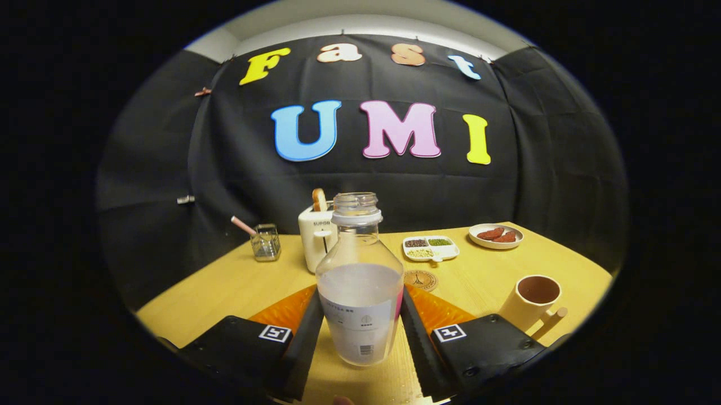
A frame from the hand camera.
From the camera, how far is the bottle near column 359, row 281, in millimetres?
around 103 millimetres
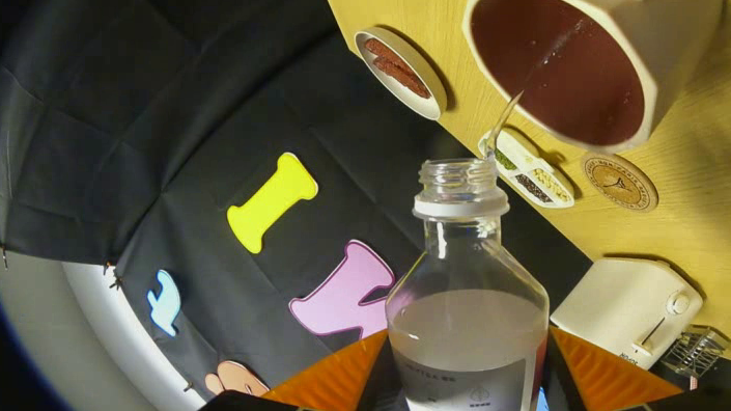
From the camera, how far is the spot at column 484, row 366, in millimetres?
around 95 millimetres
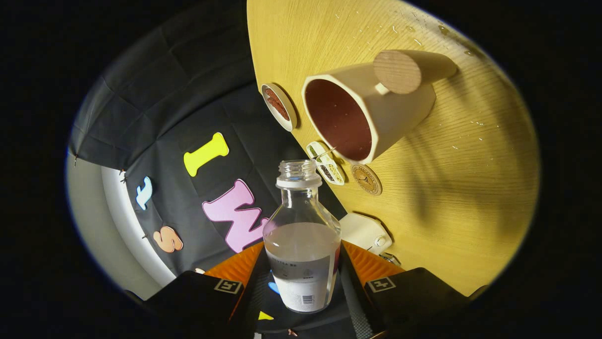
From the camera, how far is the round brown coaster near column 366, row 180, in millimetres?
around 336 millimetres
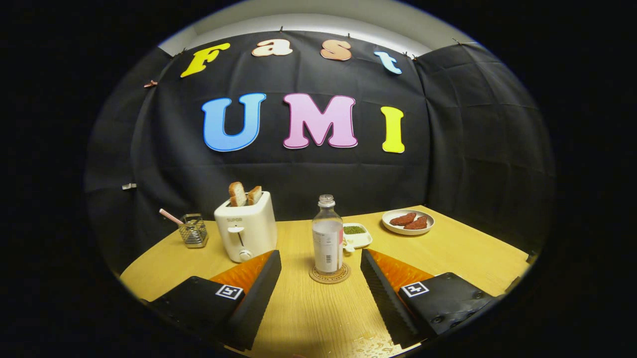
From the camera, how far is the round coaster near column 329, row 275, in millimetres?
around 299 millimetres
